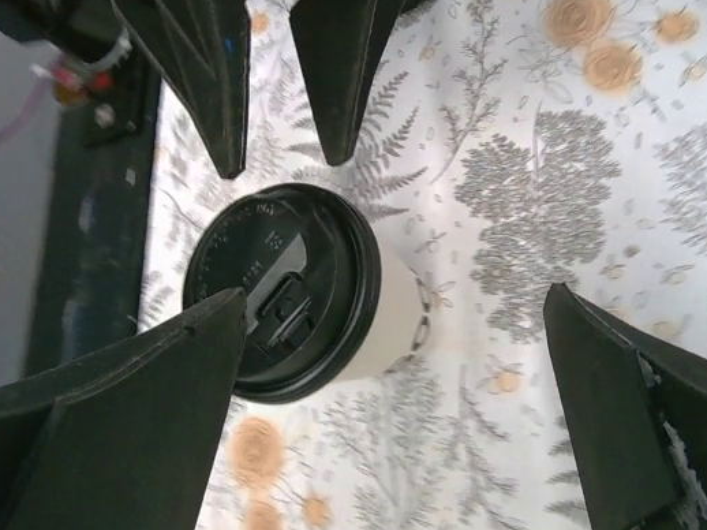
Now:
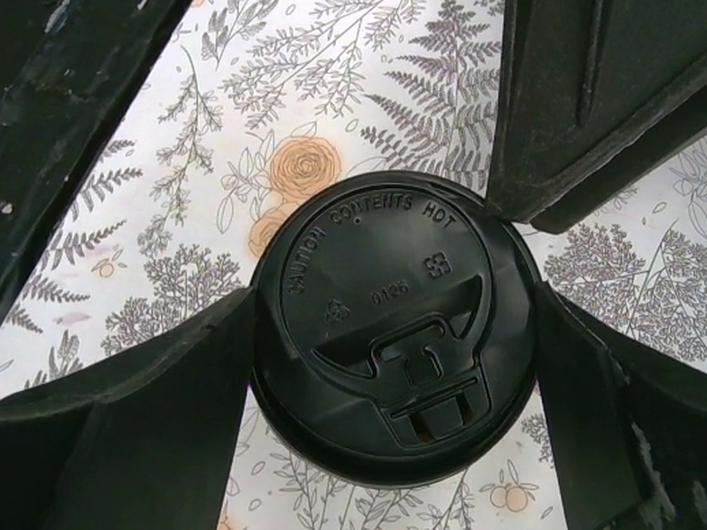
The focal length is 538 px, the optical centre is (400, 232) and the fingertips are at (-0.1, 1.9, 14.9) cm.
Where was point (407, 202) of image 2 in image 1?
[248, 212]
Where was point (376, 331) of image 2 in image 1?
[254, 300]
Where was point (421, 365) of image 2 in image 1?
[284, 308]
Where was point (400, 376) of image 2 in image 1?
[272, 321]
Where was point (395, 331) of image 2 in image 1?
[266, 295]
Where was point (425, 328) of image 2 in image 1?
[284, 284]
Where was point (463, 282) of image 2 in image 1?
[294, 243]
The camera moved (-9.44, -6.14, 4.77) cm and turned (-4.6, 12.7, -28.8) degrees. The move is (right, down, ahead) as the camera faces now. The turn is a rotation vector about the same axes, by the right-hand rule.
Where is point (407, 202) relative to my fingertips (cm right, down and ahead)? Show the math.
Match in image 1: (248, 212)
Lens distortion: small
With the camera's turn undone = (248, 212) rotated by (4.6, -12.7, 28.8) degrees = (155, 57)
Disparity in x = 155 − 407 = -252 px
Pixels from centre = 155 − 400 = -245 px
Depth = (focal length × move right − pixels from centre × move ahead) / disparity = (538 × (-9.44) − (-245) × 4.77) / (-252) = (-5078.72 − (-1168.65)) / (-252) = -3910.07 / (-252) = 15.5 cm
Right of the camera = (x − centre x) × depth / focal length = (407 − 400) × 15.5 / 538 = 0.2 cm
Down from the camera = (y − centre y) × depth / focal length = (202 − 232) × 15.5 / 538 = -0.9 cm
Offset = (right, down, depth) − fingertips = (0.2, -0.9, 15.5) − (-0.1, 1.9, 14.9) = (0.3, -2.8, 0.6) cm
Would closing now pinch that exact spot? no
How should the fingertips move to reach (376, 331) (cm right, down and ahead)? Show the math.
Match in image 1: (254, 300)
Lens distortion: small
With the camera's turn undone = (254, 300) rotated by (4.6, -12.7, 28.8) degrees = (115, 145)
Disparity in x = 115 − 376 = -261 px
Pixels from centre = 115 − 400 = -285 px
Depth = (focal length × move right − pixels from centre × move ahead) / disparity = (538 × (-9.44) − (-285) × 4.77) / (-261) = (-5078.72 − (-1359.45)) / (-261) = -3719.27 / (-261) = 14.3 cm
Right of the camera = (x − centre x) × depth / focal length = (376 − 400) × 14.3 / 538 = -0.6 cm
Down from the camera = (y − centre y) × depth / focal length = (331 − 232) × 14.3 / 538 = 2.6 cm
Offset = (right, down, depth) − fingertips = (-0.6, 2.6, 14.3) − (-0.1, 1.9, 14.9) = (-0.5, 0.7, -0.6) cm
Would closing now pinch that exact spot? yes
